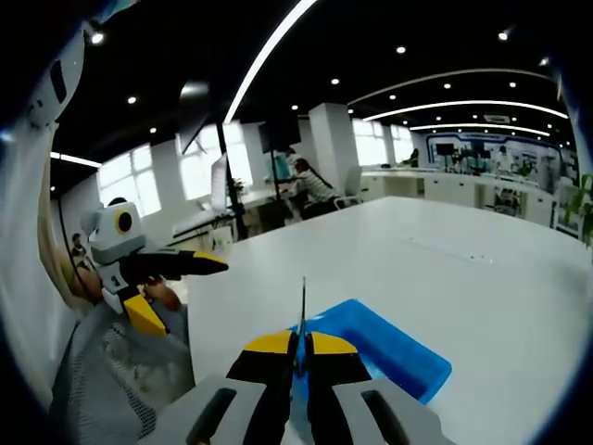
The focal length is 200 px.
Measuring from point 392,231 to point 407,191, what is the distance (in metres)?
3.142

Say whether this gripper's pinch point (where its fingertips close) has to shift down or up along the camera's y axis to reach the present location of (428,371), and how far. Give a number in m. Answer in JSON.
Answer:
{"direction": "down", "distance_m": 0.072}

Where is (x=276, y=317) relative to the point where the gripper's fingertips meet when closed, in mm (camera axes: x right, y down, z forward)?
(-43, 74, 190)

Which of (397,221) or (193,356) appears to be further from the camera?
(397,221)

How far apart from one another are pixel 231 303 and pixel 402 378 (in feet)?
1.098

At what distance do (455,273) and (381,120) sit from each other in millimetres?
6333

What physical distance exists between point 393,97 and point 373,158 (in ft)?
6.726

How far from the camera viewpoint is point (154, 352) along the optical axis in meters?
0.185

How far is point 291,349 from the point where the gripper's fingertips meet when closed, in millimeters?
41

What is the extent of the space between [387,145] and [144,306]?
666.2cm

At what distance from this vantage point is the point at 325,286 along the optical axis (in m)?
0.379

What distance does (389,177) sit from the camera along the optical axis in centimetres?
283.3

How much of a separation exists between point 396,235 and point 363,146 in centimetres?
520.7

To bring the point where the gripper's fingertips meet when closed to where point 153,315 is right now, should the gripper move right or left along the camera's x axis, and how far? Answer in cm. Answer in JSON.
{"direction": "left", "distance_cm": 11.8}

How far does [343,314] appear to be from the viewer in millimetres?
244

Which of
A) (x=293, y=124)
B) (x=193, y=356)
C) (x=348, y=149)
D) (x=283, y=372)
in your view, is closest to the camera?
(x=283, y=372)

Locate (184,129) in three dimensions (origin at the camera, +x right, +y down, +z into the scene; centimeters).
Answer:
(-57.5, -54.9, 74.7)

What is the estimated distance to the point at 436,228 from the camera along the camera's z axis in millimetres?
538

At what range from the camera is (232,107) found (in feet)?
8.993

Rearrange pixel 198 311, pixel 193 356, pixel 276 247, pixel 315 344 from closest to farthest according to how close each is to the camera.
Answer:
pixel 315 344 → pixel 193 356 → pixel 198 311 → pixel 276 247

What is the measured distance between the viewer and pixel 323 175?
4170 mm

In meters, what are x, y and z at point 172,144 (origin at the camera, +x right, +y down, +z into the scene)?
(-2.620, -1.958, 3.087)

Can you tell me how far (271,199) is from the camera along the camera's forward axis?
7.110ft

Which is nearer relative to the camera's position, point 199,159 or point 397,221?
point 397,221

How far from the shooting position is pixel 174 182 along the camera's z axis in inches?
129.60

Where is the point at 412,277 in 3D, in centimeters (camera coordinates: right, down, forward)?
(22.8, 7.9, 34.1)

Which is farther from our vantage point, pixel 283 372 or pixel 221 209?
pixel 221 209
